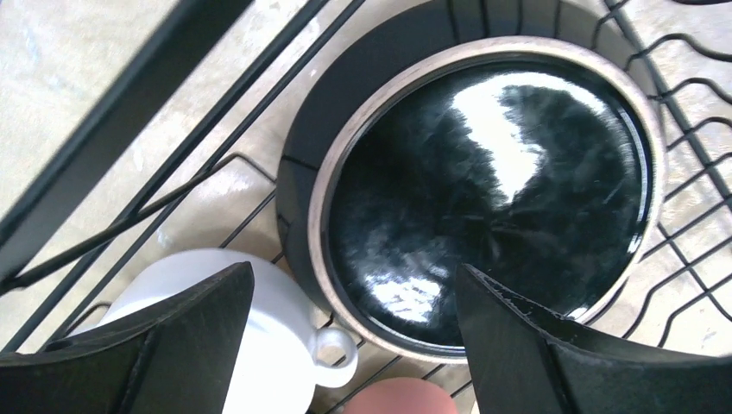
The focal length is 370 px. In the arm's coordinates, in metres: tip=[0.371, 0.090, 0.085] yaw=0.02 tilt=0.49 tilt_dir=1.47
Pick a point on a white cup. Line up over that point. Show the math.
White cup: at (280, 370)
Spot straight below the gripper: (351, 240)
Gap right in the image ≈ -0.034 m
Gap up in the image ≈ -0.056 m
Image right, in the arm's axes = (cos(yaw), sin(yaw)) = (cos(0.02), sin(0.02)) = (1.000, 0.020)
Image up, in the arm's axes = (-sin(yaw), cos(yaw)) = (-0.020, 1.000)
Move = gap right × image right + gap up × image up = -0.034 × (1.000, 0.020) + (-0.056) × (-0.020, 1.000) = (-0.033, -0.057) m
New position = tip + move = (0.371, 0.090) + (-0.033, -0.057) = (0.338, 0.033) m
Length of the move = √((-0.033)² + (-0.057)²) = 0.066 m
Lined up before moving (within 0.02 m)? 0.066 ≥ 0.02, so no
